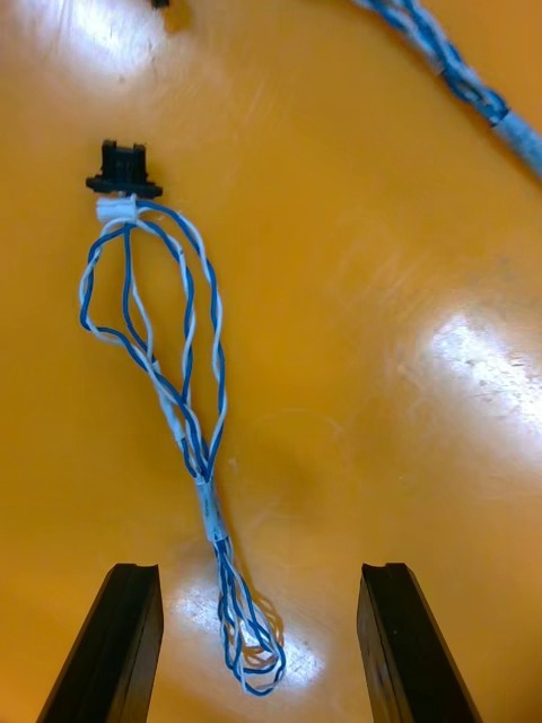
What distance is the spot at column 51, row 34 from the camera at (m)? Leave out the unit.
0.092

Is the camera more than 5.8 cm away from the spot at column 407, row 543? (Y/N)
Y

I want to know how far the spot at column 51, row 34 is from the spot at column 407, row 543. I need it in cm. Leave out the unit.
15.4

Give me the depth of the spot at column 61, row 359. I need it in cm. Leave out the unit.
11.1

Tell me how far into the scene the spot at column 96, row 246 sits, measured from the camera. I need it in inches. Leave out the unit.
3.8

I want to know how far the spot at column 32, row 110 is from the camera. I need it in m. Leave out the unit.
0.096

